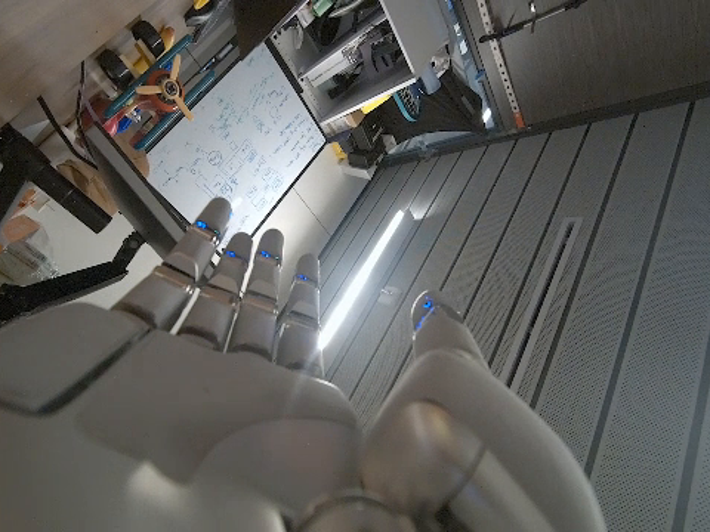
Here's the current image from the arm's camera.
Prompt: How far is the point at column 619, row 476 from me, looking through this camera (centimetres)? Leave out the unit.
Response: 115.0

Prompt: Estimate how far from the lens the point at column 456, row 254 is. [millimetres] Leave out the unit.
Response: 2080

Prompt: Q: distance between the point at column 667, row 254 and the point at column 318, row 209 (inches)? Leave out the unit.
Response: 81.6

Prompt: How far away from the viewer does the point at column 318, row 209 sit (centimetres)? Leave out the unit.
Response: 279.0

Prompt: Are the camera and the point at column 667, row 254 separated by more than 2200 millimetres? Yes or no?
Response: no

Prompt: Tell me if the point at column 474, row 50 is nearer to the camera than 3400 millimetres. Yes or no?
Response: yes

